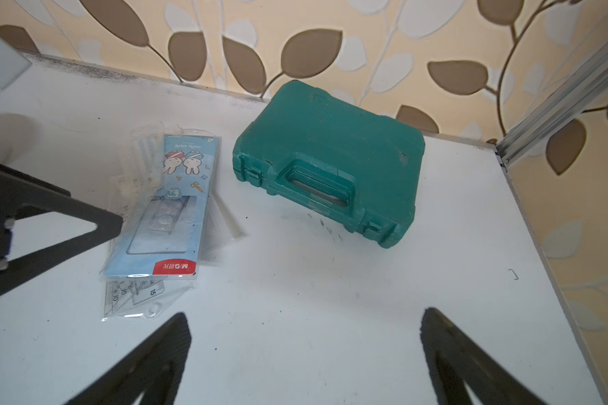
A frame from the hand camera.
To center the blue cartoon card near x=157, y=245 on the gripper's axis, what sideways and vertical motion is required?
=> Shift 6.7 inches left and 3.2 inches down.
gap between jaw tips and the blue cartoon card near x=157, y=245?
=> 9.6 inches from the fingertips.
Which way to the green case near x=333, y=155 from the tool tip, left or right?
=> Should be right.
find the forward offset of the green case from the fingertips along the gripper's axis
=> Approx. 9.3 inches.
